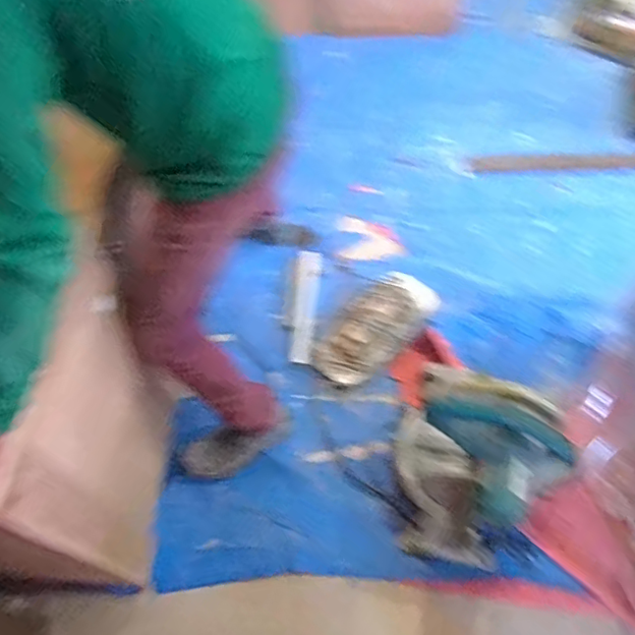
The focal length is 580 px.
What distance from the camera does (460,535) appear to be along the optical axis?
1.315m

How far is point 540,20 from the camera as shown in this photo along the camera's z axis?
242.8 cm

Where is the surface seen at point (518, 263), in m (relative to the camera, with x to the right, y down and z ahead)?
(0.603, -0.163, 1.754)

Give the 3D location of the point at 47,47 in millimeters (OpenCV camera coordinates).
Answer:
(-303, -303, 656)

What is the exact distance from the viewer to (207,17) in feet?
2.487

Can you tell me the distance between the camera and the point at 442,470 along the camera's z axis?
1391 mm

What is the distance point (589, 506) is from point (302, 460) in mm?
703

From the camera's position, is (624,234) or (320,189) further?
(320,189)

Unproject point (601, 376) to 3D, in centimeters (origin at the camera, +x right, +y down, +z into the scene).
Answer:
(67.6, 13.9, 138.9)

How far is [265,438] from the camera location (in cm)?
148.3

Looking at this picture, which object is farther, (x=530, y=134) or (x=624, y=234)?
(x=530, y=134)

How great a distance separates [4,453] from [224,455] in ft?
2.536

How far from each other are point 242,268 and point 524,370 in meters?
0.923

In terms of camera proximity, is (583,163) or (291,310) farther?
(583,163)

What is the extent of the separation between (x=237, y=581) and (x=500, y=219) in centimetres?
132.4

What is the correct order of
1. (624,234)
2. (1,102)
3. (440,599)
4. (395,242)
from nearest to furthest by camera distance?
(1,102)
(440,599)
(624,234)
(395,242)

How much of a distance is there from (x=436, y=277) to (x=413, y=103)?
0.871 metres

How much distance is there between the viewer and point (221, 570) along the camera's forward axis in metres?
1.400

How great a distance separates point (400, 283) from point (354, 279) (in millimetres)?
141

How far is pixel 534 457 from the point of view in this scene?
1.162 m

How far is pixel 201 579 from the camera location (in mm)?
1387

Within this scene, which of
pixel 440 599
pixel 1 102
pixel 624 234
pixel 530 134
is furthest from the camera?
pixel 530 134

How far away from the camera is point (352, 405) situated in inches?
64.33
